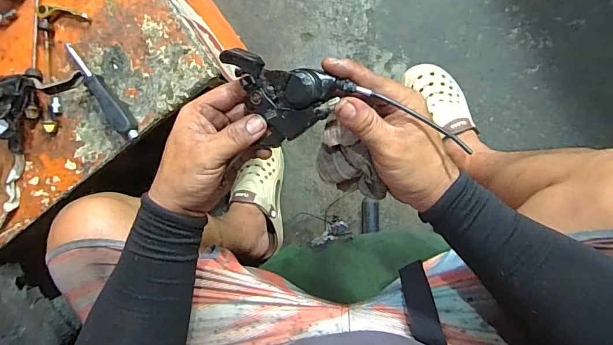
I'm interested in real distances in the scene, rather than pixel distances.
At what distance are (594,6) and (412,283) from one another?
777 millimetres

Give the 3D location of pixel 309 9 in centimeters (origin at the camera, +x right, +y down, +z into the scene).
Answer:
(0.7, -38.0, 92.2)

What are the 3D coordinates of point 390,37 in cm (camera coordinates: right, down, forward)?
(19.2, -30.8, 90.1)

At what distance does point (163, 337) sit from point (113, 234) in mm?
127

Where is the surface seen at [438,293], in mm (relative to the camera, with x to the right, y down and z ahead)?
(152, 140, 458)

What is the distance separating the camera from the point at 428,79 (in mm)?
827

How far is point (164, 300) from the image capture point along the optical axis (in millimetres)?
404

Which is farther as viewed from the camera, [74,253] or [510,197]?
[510,197]

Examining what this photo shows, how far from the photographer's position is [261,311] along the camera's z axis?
0.484 meters

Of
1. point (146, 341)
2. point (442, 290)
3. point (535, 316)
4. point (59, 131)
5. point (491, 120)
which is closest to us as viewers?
point (535, 316)

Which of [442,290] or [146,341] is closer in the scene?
[146,341]

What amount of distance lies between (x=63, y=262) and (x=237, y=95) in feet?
0.885

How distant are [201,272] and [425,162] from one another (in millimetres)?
289

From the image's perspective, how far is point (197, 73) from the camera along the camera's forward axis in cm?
48.1

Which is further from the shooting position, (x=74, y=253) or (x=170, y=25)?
(x=170, y=25)

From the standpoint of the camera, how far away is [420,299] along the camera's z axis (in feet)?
1.500

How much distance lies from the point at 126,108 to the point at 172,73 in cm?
7.5

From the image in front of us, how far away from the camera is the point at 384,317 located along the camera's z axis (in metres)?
0.481

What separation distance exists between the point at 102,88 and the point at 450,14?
0.737 m

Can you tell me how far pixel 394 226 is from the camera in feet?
2.976

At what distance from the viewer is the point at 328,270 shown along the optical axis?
62.9cm

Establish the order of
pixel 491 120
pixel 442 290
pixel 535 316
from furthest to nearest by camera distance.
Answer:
pixel 491 120, pixel 442 290, pixel 535 316

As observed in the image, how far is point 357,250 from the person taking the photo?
63.2cm
